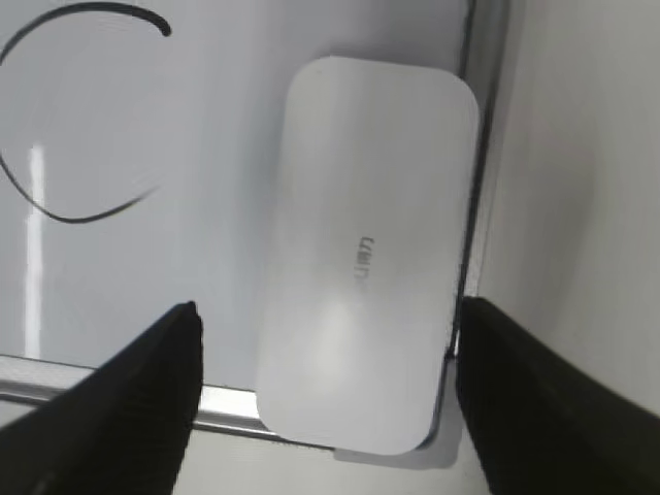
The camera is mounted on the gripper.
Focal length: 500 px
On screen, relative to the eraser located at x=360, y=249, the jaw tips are lower.
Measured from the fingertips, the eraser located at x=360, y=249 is 4.3 centimeters away.
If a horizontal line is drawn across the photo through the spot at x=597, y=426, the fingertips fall above it.
